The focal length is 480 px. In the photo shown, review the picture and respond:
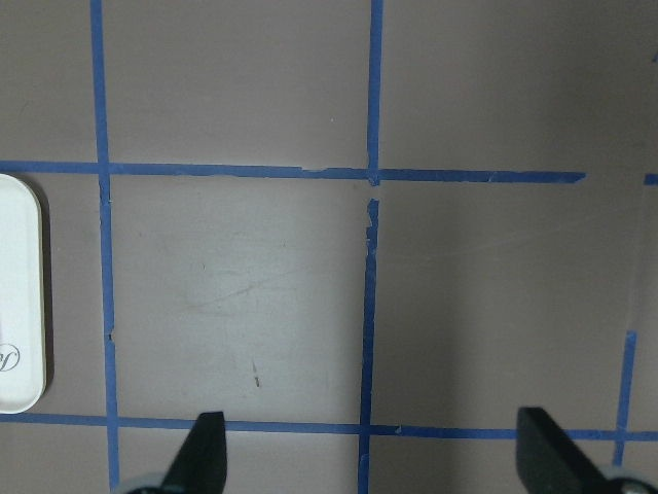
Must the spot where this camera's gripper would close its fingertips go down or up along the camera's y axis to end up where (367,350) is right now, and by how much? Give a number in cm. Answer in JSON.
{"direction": "down", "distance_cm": 3.6}

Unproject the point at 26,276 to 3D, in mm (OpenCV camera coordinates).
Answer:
(-280, 25, 435)

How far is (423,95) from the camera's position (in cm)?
40.9

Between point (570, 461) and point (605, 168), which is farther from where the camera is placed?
point (605, 168)

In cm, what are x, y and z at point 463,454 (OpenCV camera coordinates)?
(12.5, 19.5, 45.3)

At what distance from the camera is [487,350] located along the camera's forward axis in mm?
439

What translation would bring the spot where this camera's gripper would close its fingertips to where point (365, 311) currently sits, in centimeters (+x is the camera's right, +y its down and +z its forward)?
(1.8, 0.0, 27.6)

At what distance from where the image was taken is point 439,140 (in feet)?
1.359

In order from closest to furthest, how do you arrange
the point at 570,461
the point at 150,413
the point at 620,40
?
the point at 570,461, the point at 620,40, the point at 150,413

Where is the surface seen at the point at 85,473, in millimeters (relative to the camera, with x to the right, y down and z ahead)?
(-240, 219, 463)

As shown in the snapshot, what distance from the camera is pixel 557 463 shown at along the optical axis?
11.9 centimetres

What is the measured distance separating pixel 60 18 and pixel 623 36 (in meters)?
0.479

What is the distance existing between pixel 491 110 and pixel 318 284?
0.214 m

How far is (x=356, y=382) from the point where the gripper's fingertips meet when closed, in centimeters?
29.3

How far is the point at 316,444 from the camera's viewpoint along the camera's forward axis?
45.4 cm

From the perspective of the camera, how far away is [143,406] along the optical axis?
1.485 feet

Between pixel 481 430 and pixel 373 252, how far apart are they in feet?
0.651

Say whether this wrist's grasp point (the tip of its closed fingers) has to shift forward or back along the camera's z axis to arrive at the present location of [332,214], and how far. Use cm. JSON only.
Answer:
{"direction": "forward", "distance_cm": 26.5}

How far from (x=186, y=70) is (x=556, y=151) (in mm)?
328

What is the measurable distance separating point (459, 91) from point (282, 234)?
197 millimetres

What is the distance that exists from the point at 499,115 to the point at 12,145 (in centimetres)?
42.8

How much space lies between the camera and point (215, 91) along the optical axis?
1.353 ft

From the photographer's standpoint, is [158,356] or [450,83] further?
[158,356]

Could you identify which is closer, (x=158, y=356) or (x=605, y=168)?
(x=605, y=168)

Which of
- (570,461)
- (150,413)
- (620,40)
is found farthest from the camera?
(150,413)

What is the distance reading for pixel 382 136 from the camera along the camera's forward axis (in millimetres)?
415

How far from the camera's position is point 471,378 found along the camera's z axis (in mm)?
443
